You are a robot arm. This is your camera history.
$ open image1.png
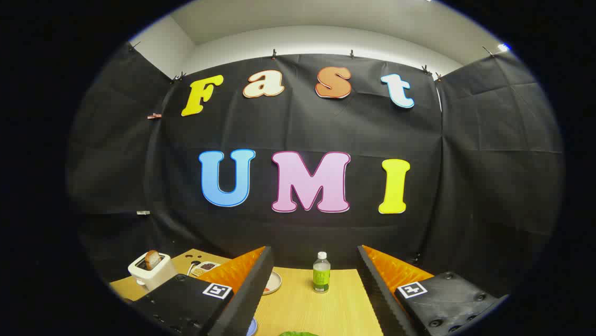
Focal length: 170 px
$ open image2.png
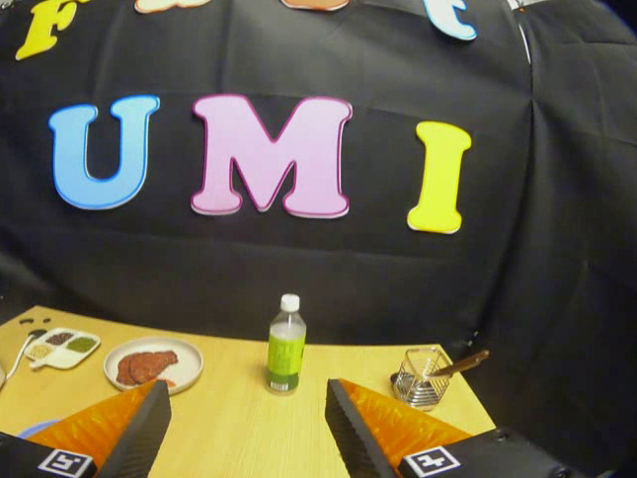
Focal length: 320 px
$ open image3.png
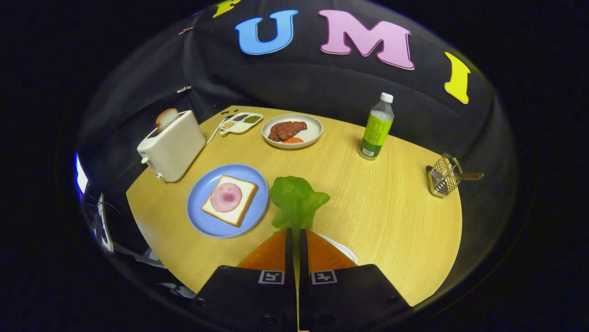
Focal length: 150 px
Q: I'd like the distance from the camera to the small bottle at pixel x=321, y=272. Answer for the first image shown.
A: 45.2 centimeters, roughly.
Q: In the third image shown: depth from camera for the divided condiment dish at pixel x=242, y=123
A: It's roughly 54.1 centimeters from the lens.
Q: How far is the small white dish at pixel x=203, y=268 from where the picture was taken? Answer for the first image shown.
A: It's 57.3 centimeters away.
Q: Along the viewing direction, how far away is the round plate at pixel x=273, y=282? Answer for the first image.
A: About 53.7 centimeters.
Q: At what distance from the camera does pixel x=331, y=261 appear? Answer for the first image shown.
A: Estimated at 71.0 centimeters.
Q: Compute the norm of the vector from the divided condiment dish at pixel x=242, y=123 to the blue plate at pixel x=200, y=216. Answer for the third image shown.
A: Around 42.9 centimeters.
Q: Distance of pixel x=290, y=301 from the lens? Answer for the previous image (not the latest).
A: 48.0 centimeters, roughly.
